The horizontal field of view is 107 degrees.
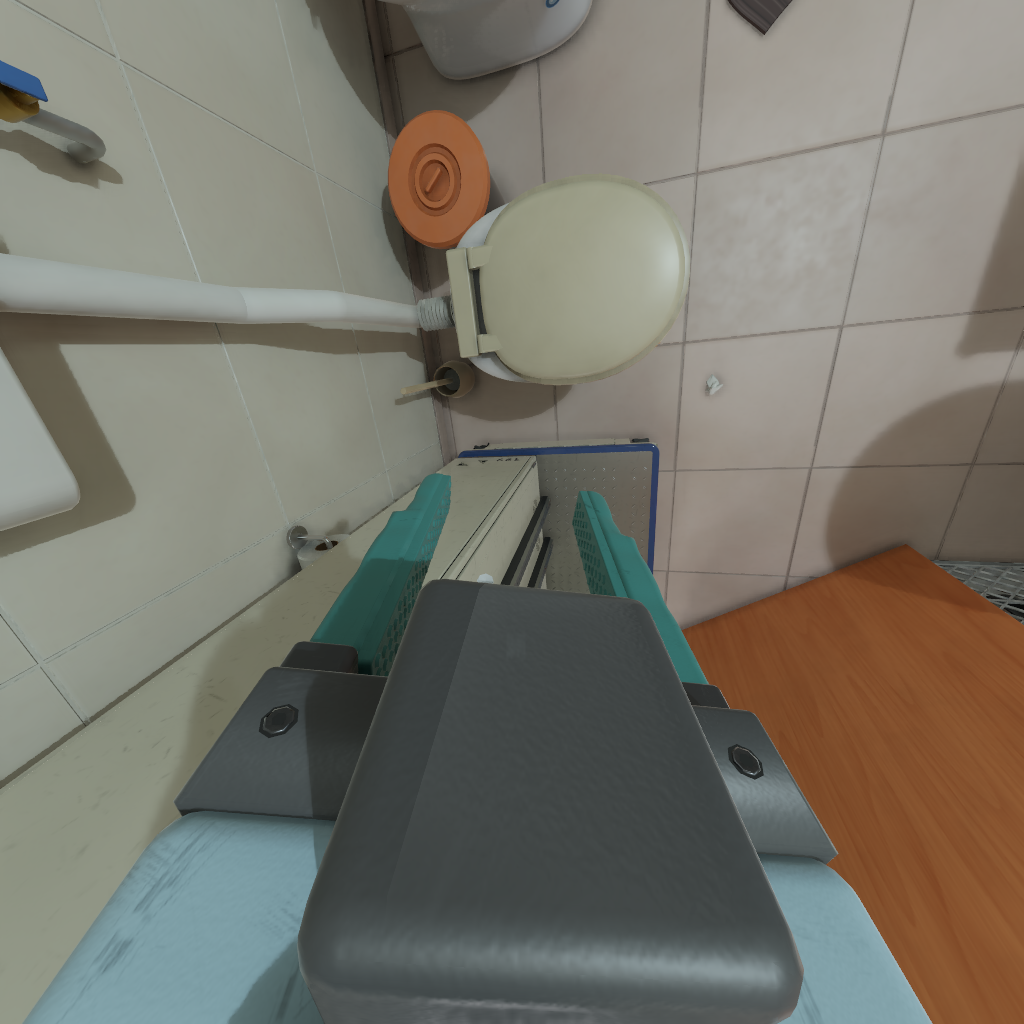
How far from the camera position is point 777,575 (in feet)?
4.082

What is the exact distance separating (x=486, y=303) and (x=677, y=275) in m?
0.348

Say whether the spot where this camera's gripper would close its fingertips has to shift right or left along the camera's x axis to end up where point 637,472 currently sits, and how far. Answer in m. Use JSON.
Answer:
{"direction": "right", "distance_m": 0.354}

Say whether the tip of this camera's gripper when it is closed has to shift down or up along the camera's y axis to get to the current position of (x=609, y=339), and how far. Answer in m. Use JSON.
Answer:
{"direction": "up", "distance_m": 0.321}

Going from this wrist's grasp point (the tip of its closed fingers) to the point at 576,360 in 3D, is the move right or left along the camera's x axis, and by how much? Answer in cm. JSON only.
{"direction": "right", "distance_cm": 12.6}

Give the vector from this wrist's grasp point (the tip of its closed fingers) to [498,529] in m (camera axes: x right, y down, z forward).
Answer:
(-0.026, 0.039, 0.551)

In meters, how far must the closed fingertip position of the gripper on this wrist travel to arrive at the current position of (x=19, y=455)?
0.404

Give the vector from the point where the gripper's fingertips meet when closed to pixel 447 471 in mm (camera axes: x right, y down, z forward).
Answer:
(-174, -103, 840)

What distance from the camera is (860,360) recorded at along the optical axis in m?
0.967

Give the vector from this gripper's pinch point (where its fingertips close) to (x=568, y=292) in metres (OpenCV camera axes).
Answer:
(0.104, -0.400, 0.526)

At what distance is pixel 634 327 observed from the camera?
2.273 feet

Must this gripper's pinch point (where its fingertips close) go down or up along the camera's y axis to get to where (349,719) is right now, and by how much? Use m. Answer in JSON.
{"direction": "down", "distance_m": 0.035}

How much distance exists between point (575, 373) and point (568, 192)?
291 mm

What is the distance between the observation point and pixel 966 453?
991mm

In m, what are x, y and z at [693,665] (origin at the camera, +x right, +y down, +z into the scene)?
(0.040, 0.034, 0.083)

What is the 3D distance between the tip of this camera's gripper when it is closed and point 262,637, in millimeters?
421

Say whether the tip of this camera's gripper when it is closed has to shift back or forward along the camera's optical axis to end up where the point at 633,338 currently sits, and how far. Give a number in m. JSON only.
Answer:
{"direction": "forward", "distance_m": 0.533}

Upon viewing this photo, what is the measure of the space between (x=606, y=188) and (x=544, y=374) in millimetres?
308

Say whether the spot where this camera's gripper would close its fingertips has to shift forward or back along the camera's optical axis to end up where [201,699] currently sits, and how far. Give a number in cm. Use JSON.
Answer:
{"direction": "forward", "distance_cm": 18.9}

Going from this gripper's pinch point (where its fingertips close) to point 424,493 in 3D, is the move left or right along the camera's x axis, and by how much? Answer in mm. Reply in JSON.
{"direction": "left", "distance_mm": 34}
